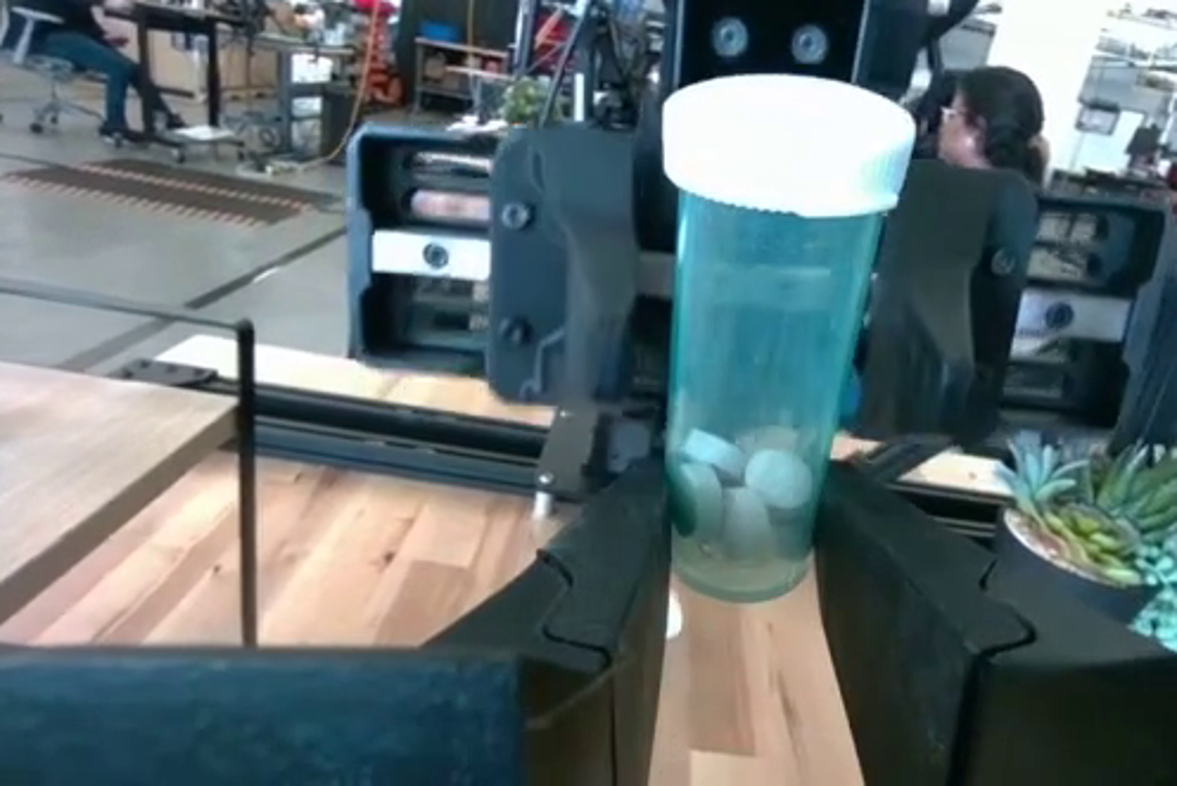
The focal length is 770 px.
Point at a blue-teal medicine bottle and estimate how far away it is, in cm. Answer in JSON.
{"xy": [779, 338], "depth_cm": 8.7}
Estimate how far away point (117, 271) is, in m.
3.009
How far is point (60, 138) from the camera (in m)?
4.846
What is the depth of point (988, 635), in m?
0.061
